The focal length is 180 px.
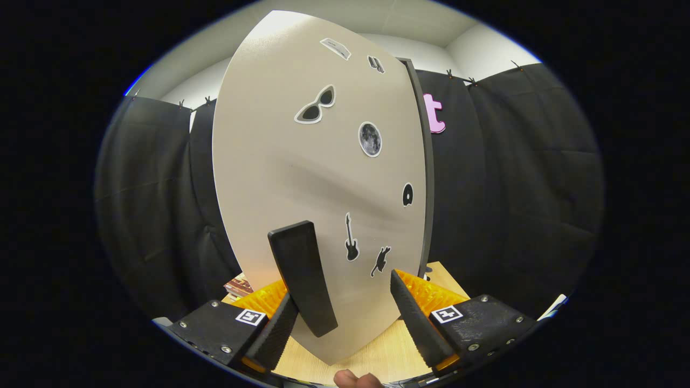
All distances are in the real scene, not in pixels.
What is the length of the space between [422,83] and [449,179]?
66.4 centimetres

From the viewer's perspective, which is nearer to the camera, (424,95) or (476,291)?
(424,95)

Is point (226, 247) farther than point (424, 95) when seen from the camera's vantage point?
Yes

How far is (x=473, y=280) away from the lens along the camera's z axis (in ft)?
2.89

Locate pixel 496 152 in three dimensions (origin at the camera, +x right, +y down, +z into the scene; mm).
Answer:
(860, -328, 723)

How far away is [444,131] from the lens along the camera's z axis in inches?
30.53

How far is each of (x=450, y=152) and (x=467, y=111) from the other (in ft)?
1.18

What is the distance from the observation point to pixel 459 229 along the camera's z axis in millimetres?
857

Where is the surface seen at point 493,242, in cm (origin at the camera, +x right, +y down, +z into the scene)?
(89.3, 29.7, 79.0)

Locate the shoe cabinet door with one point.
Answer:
[302, 177]

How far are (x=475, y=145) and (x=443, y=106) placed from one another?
1.012 ft

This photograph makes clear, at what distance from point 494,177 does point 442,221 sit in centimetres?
45.7

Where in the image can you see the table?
(372,359)

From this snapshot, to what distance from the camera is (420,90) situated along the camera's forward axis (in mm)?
290

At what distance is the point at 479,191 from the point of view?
814mm

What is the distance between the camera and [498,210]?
76.5 cm

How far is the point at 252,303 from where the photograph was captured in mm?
80

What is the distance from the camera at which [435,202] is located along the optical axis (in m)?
0.84
